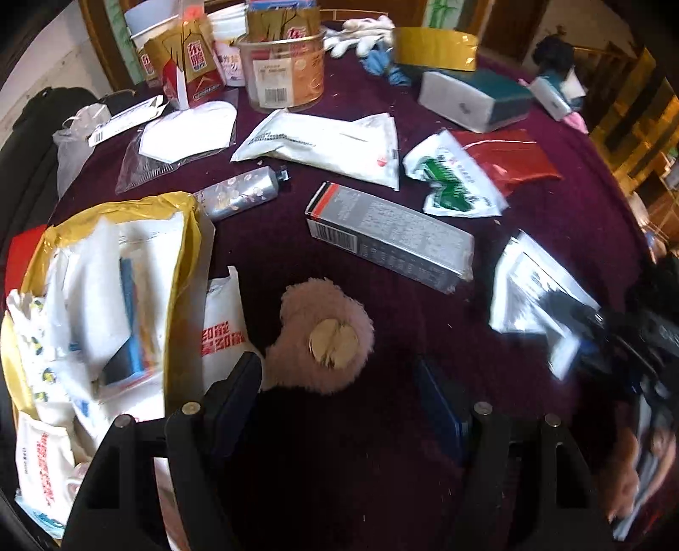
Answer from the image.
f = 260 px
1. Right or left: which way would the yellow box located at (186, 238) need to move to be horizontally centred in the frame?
right
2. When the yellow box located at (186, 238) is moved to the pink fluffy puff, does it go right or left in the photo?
right
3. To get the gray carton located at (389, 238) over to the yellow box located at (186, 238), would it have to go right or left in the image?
left
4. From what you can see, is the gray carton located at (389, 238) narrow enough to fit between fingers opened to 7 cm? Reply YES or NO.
YES
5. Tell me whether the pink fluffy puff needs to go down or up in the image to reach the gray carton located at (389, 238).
up
